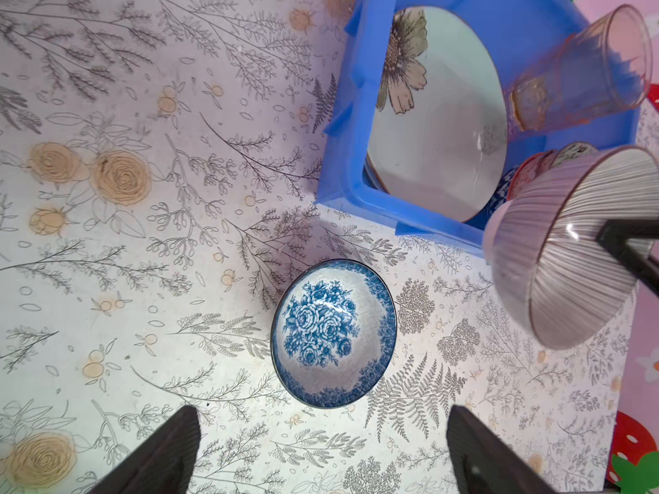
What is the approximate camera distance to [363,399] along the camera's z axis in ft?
1.010

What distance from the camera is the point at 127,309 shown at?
21.9 cm

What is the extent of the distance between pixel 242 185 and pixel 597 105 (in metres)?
0.337

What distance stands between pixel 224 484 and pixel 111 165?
0.897 ft

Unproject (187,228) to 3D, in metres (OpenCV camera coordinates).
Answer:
(-0.120, -0.014, 0.237)

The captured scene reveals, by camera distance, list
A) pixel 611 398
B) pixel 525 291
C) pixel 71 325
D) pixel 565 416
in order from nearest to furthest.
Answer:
1. pixel 525 291
2. pixel 71 325
3. pixel 565 416
4. pixel 611 398

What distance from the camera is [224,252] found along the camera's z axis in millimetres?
249

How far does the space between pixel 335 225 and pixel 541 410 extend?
1.472ft

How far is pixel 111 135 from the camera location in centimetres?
21.6

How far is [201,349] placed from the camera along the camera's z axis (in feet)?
0.789

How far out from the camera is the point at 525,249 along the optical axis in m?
0.149

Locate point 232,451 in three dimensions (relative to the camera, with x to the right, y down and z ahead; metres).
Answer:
(-0.090, 0.176, 0.250)

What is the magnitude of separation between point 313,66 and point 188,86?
4.64 inches

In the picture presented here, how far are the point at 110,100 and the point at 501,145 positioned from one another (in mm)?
380

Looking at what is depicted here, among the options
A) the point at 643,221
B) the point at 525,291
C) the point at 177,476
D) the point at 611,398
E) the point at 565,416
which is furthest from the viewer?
the point at 611,398

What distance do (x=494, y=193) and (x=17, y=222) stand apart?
0.431 m

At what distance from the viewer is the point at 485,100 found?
328 mm

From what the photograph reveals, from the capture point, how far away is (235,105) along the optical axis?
254 millimetres

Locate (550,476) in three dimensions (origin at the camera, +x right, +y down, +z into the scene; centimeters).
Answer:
(36.8, 35.5, 45.6)

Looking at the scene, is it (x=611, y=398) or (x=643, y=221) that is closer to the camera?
(x=643, y=221)

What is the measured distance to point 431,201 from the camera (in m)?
0.297

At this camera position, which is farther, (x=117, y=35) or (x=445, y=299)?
(x=445, y=299)

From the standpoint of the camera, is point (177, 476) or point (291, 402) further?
point (291, 402)
